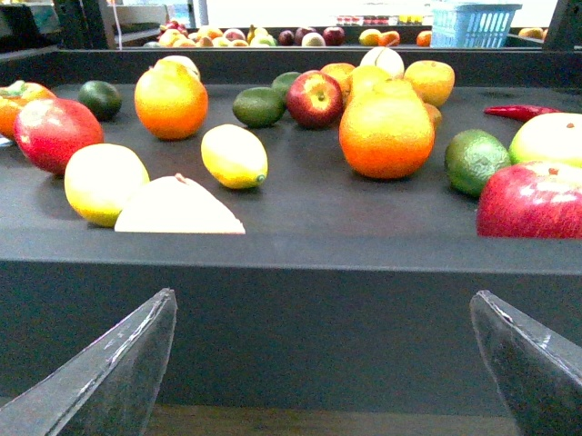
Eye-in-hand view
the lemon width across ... 66 millimetres
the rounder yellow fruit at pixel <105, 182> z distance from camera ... 283 millimetres
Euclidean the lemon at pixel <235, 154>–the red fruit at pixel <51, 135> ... 191 millimetres
